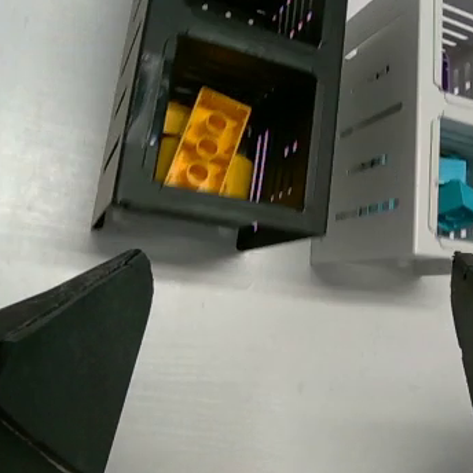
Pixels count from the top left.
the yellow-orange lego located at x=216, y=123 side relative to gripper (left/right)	Left.
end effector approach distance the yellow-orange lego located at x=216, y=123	15.4 cm.
